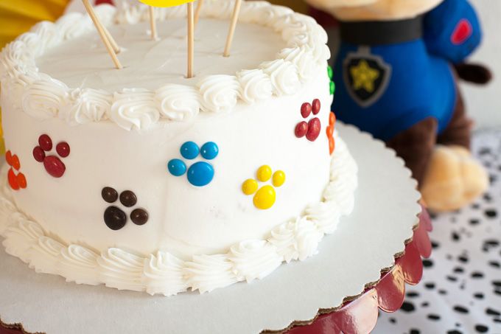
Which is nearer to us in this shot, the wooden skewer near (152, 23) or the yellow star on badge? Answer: The wooden skewer.
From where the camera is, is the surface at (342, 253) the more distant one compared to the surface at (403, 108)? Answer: Nope.
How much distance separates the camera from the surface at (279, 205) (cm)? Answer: 48.4 cm.
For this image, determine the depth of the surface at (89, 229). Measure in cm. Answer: 47.4 cm.
